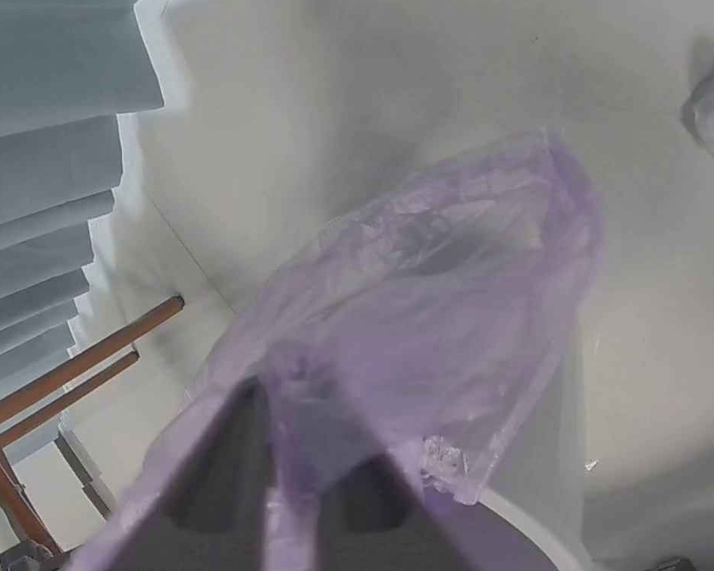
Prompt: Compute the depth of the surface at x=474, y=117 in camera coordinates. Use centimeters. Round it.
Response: Approx. 29 cm.

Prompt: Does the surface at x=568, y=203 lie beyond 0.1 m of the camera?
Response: Yes.

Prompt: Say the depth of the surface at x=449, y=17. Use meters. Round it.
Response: Approx. 0.25 m.

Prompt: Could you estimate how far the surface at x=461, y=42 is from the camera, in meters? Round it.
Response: Approx. 0.26 m.

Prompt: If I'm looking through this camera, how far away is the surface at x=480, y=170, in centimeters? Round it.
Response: Approx. 31 cm.

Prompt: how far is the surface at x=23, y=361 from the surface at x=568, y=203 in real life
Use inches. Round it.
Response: Approx. 49 in.

